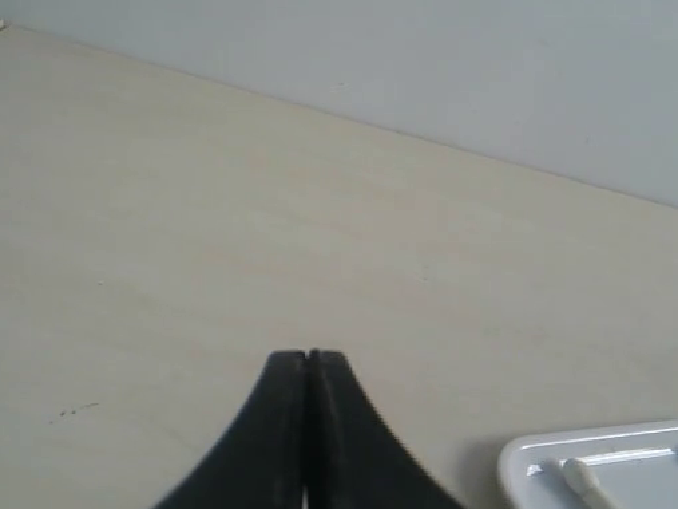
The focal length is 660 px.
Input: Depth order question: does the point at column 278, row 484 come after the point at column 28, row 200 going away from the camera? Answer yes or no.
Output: No.
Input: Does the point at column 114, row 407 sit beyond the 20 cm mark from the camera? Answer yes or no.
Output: Yes.
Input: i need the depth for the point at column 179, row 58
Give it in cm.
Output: 65.5 cm.
